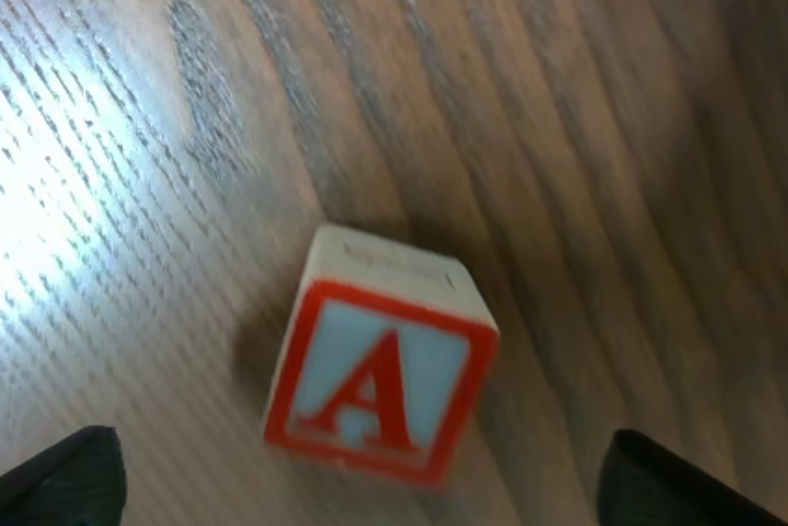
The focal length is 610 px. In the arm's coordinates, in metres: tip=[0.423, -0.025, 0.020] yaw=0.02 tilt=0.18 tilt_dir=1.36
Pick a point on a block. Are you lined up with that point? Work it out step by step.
Block: at (391, 337)
Going straight down, the gripper lands at: (350, 461)
Error right in the picture ≈ 0.006 m
Error up in the picture ≈ 0.021 m
Picture right, in the arm's axes = (cos(yaw), sin(yaw)) = (cos(0.02), sin(0.02)) = (1.000, 0.020)
Picture up, in the arm's axes = (-sin(yaw), cos(yaw)) = (-0.020, 1.000)
Move = error right * picture right + error up * picture up = 0.006 * (1.000, 0.020) + 0.021 * (-0.020, 1.000) = (0.006, 0.021) m
New position = tip + move = (0.423, -0.025) + (0.006, 0.021) = (0.429, -0.004) m
Distance to move = sqrt(0.006^2 + 0.021^2) = 0.022 m
Lined up (within 0.02 m)? 0.022 >= 0.02, so no
